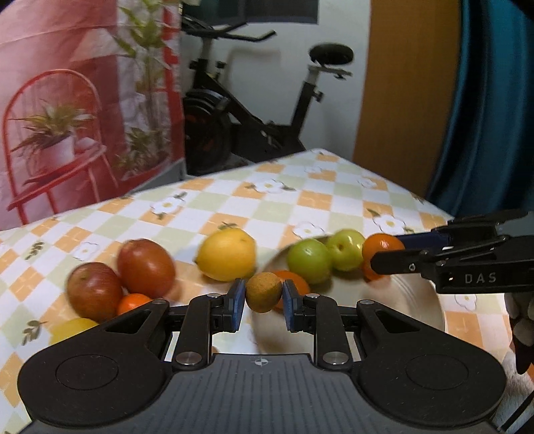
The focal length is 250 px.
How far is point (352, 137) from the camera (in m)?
1.337
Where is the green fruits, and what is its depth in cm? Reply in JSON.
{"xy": [310, 262], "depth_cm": 23.9}
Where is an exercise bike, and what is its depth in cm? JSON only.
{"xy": [238, 111], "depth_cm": 119.4}
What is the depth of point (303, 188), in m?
0.446
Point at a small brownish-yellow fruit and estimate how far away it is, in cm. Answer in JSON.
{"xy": [264, 292], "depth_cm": 15.0}
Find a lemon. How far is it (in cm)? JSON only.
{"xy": [227, 254], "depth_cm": 24.0}
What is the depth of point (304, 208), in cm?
39.2
